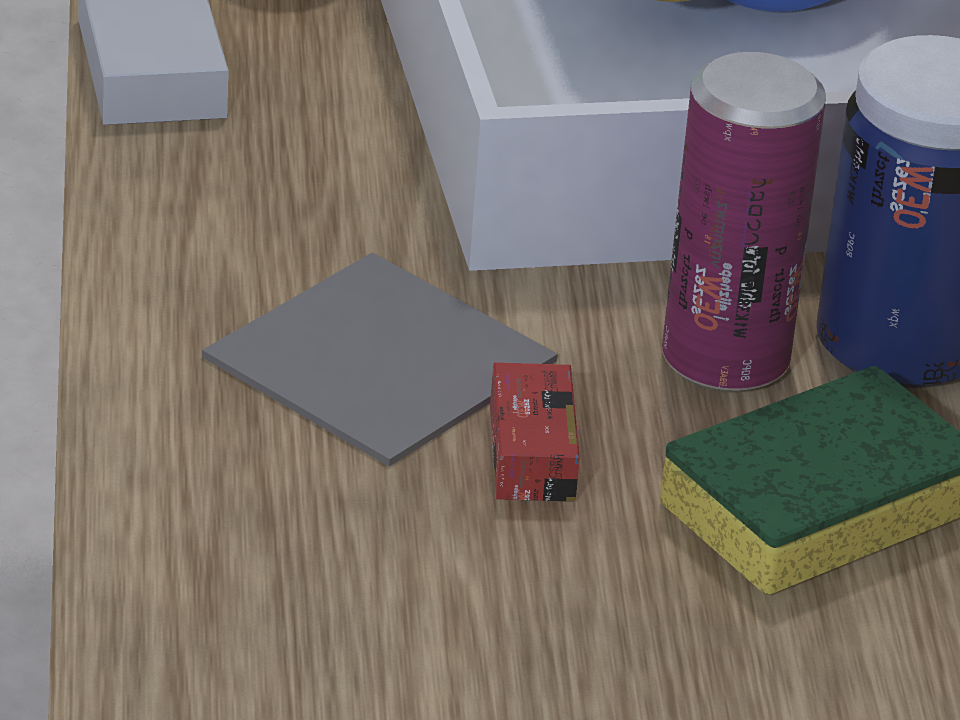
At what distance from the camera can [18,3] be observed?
3093 mm

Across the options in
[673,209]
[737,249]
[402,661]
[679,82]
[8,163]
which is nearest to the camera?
[402,661]

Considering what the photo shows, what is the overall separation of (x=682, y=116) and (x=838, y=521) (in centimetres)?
22.2

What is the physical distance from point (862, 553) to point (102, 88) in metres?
0.425

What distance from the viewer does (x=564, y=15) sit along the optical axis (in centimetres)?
180.3

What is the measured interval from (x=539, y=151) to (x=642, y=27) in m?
0.215

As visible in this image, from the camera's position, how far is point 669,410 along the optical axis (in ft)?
5.109

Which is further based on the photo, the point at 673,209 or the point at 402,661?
the point at 673,209

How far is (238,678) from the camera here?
140.5cm

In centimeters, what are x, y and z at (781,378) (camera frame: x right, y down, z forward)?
(12.3, 0.8, 158.0)

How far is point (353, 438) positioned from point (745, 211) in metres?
0.178

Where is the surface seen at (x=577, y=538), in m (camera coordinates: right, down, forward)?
(0.037, 0.069, 1.485)

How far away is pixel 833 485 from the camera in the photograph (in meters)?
1.474

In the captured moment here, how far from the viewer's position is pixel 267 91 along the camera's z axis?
173.7 centimetres

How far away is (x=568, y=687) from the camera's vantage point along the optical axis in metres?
1.413

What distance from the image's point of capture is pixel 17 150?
291.6cm

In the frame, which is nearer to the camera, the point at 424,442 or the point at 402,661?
the point at 402,661
